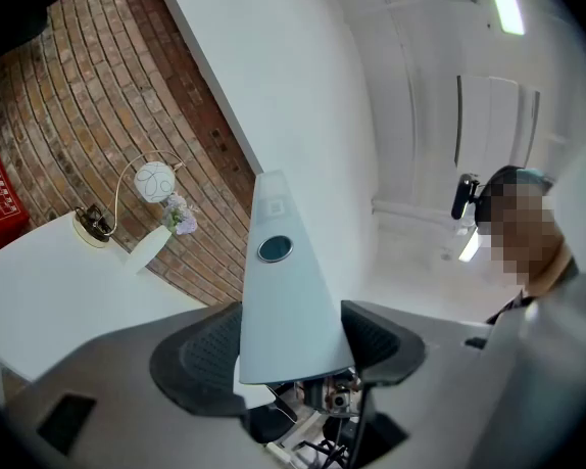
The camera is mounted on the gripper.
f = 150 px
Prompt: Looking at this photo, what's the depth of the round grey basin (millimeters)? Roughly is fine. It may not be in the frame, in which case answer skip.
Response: skip

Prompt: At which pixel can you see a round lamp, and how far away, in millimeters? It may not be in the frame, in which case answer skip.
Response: (156, 182), 365 mm

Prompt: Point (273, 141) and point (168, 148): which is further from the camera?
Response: point (273, 141)

